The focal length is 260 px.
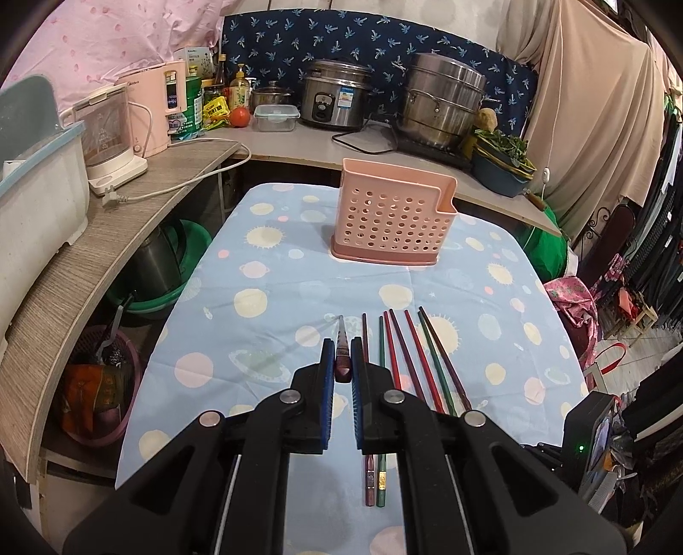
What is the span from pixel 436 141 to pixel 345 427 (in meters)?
0.840

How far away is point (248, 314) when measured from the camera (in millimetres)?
319

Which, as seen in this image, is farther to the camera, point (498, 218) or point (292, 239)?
point (498, 218)

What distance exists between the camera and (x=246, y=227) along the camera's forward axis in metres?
0.445

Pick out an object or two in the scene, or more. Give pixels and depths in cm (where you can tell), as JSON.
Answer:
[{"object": "curved counter", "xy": [64, 265]}, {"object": "maroon chopstick", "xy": [342, 354], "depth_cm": 12.3}, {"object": "pink perforated utensil holder", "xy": [393, 218], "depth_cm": 37.0}, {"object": "basket", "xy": [103, 384]}, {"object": "kettle", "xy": [107, 132]}]

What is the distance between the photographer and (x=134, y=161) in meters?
0.406

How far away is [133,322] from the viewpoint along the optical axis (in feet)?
1.681

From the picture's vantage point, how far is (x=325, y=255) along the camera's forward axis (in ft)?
1.382

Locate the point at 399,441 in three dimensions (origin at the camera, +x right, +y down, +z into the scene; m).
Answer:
(0.017, 0.048, 0.064)

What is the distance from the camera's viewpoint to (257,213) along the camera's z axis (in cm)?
47.8

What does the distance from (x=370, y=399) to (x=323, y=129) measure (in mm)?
941

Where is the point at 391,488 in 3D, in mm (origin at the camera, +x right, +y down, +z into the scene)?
(49, 210, 195)

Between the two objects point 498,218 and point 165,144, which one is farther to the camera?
point 498,218

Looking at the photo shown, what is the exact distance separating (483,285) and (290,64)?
1.152 metres

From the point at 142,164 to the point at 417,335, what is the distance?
61.6cm

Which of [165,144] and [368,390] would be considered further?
[165,144]

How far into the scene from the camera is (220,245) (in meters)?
0.401

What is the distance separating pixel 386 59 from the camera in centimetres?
80.9
